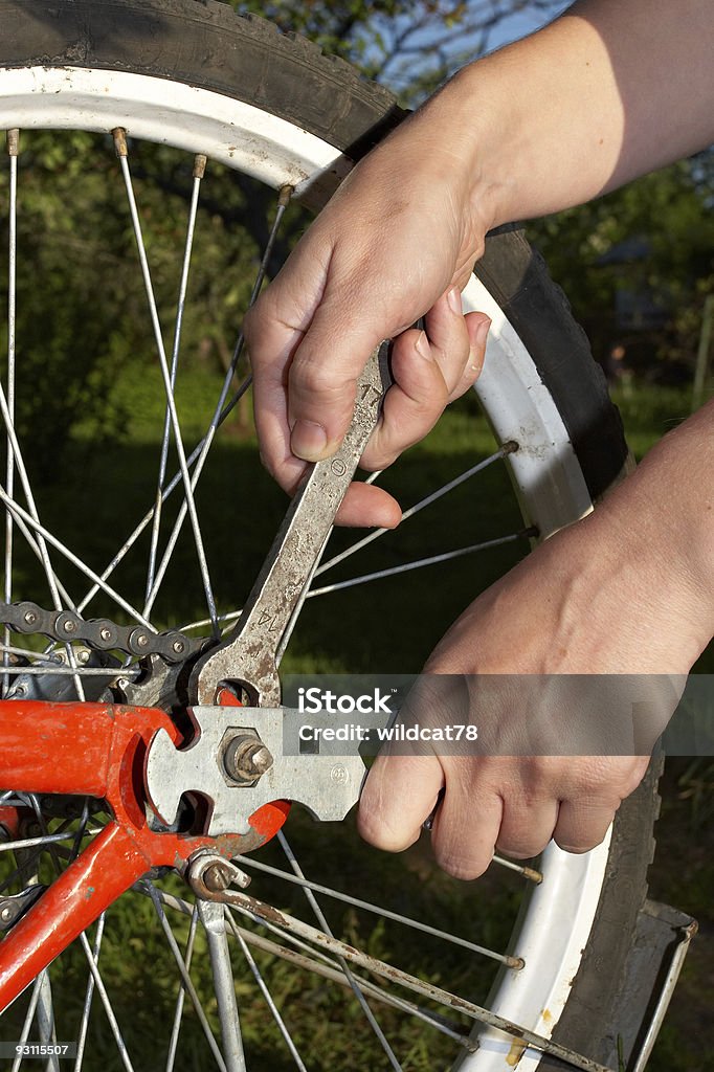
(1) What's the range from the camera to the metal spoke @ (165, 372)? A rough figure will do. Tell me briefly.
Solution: I'd estimate 67 centimeters.
